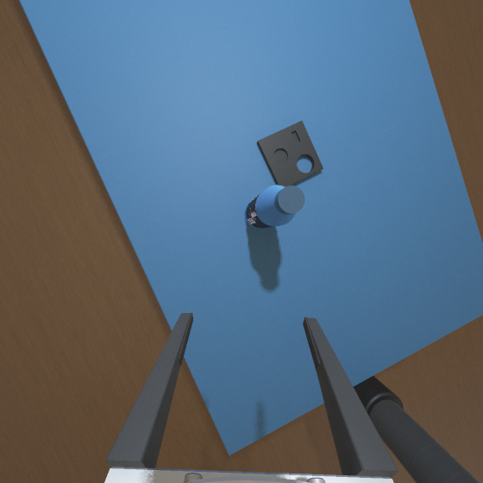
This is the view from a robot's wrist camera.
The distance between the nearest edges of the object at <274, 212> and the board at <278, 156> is 3.0 cm.
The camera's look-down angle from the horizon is 81°.
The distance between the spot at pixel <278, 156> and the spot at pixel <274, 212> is 17.5 cm.
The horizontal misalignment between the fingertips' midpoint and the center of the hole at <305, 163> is 23.3 cm.
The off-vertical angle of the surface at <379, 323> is 90°.
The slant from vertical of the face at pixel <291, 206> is 90°.
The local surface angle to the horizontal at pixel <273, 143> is 0°.
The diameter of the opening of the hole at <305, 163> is 3.4 cm.
